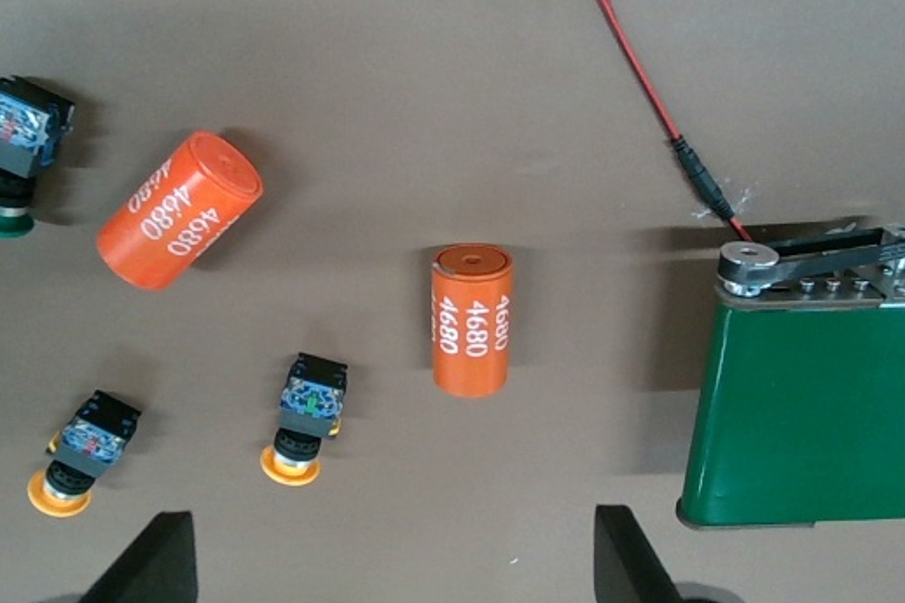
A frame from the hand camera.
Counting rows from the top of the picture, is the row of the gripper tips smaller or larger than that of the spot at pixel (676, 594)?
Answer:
Smaller.
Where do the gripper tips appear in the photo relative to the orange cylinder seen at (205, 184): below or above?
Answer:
Below.
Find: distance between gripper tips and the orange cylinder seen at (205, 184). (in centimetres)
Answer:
Roughly 22.7 cm.
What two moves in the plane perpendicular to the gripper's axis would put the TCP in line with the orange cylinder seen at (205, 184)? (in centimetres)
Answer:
10.8 cm to the left and 8.7 cm up.
